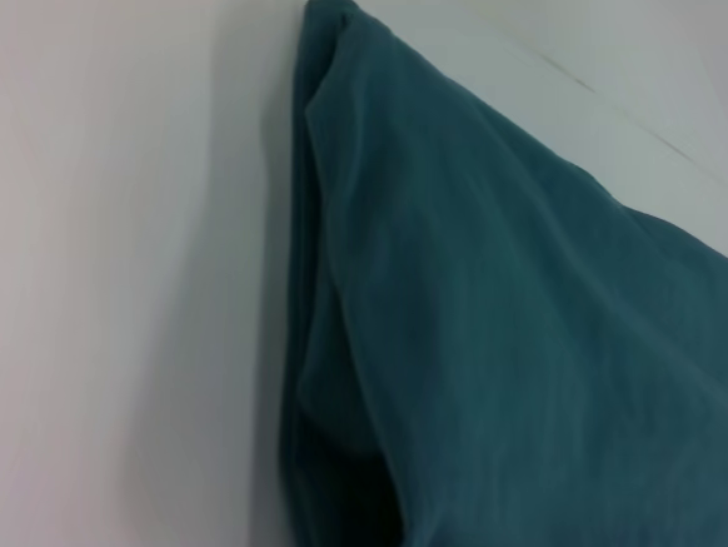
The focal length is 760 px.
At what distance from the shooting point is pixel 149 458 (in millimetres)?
187

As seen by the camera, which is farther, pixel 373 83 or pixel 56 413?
pixel 373 83

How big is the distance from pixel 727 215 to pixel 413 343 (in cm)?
42.8

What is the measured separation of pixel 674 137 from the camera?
53.8 cm

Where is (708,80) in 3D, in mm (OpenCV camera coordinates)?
(296, -166, 659)

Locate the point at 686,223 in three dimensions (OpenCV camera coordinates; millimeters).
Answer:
(204, -32, 486)

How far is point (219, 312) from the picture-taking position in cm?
21.7

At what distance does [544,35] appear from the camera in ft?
1.480

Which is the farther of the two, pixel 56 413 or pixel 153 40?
pixel 153 40

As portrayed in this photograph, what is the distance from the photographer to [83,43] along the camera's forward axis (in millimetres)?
222

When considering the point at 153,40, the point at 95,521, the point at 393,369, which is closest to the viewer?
the point at 95,521

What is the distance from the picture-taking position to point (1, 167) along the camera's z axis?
190mm

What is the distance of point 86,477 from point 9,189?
0.073 metres

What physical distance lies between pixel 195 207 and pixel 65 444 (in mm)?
80

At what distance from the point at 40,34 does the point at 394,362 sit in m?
0.133

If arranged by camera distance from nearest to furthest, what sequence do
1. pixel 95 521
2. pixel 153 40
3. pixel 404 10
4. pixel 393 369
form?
pixel 95 521 → pixel 393 369 → pixel 153 40 → pixel 404 10

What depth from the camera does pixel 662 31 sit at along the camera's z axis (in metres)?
0.621

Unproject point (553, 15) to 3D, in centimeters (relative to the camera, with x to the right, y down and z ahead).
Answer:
(11.7, -16.0, 47.4)

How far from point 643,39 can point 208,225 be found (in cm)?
46.4

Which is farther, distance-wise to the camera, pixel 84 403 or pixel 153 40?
pixel 153 40

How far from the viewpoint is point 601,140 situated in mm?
447

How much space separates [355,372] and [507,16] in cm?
29.2

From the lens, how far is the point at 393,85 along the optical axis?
0.252 metres
